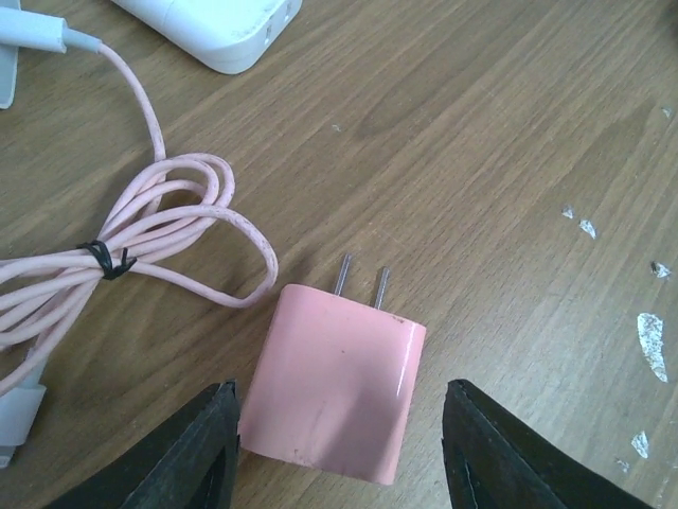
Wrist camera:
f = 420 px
> Say someone nudges the white square adapter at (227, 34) straight toward the middle of the picture. Would it slide left or right?
right
> Is less or more of the white square adapter found on the photo's right half than on its left half?
less
> Which side of the photo, top or bottom, should a crop start from so that the pink plug disappears before the white square adapter?
bottom
